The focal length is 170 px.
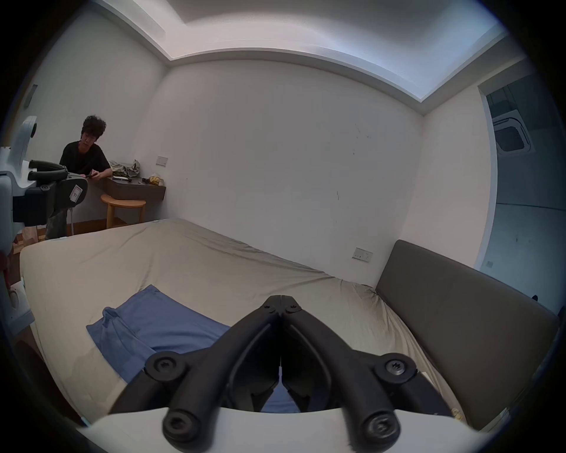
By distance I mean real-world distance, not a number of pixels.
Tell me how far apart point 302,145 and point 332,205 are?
1.809 ft

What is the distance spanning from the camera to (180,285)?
0.61 meters

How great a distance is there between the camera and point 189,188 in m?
1.41

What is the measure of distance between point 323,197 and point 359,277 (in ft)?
2.55

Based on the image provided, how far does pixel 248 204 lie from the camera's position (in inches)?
54.15

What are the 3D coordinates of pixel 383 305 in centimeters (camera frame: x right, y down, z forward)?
(74.3, 58.6, 100.9)

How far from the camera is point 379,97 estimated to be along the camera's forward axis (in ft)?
3.68

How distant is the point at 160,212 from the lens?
148.8 centimetres

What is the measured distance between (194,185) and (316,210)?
3.747 feet

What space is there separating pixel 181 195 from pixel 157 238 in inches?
26.95

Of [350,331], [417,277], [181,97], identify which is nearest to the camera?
[350,331]

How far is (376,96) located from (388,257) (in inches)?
60.76

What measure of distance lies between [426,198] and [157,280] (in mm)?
1820

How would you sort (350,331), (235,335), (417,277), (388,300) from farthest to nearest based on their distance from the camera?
(388,300) → (417,277) → (350,331) → (235,335)

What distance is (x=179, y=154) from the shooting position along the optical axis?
1.38 meters

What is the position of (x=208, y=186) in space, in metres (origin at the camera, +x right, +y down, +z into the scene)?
(-0.677, -0.365, 1.392)

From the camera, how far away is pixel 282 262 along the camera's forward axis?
1300 mm

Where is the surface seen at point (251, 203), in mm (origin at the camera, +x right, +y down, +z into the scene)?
(-266, -191, 1372)

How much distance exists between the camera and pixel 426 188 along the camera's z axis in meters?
1.04

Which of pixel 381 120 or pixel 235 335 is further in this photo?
pixel 381 120

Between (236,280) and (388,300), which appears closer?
(236,280)

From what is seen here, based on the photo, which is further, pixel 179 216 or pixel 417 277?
pixel 179 216

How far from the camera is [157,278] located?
572mm
